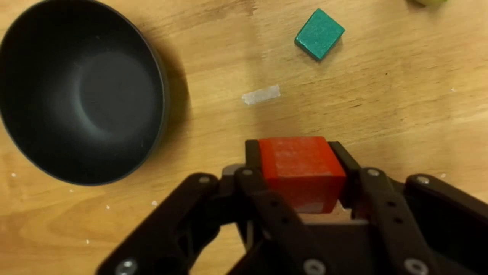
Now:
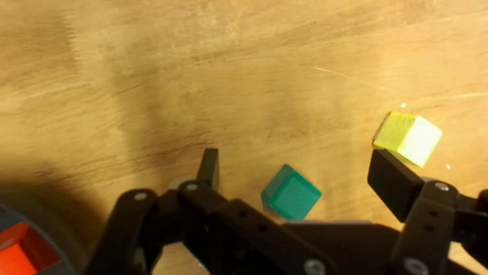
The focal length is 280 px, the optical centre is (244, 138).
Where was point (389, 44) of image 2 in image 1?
out of view
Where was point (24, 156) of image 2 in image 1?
[129, 16]
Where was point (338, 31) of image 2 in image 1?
out of view
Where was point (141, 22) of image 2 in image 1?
out of view
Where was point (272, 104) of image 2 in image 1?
out of view
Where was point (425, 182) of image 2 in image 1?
on the gripper
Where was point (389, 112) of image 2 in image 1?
out of view
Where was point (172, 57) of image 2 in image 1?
out of view
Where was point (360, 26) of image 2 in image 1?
out of view
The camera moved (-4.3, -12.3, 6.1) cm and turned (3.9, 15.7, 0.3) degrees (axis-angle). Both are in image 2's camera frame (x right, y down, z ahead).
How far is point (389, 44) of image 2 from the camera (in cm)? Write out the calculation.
In image 1: out of view, so can't triangulate
Estimated depth ≈ 23.3 cm
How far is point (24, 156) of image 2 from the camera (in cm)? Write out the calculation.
In image 1: (129, 16)
Lens distortion: small
Without the rotation = (129, 16) rotated by (-3.9, -15.7, -0.3) degrees = (30, 21)
Parallax in y = 21 − 156 = -135 px
Pixels from centre = 21 − 138 = -117 px
Depth = (focal length × move down − pixels from centre × move ahead) ÷ parallax = (280 × (-12.3) − (-117) × 6.1) ÷ (-135) = (-3444 − (-713.7)) ÷ (-135) = -2730.3 ÷ (-135) = 20.2 cm
